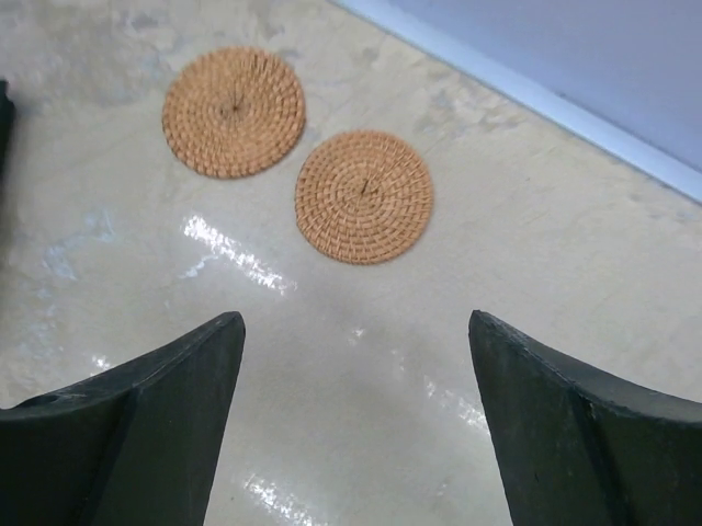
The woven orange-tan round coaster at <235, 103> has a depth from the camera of 32.1 centimeters.
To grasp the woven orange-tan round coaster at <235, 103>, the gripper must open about 10.7 centimeters.
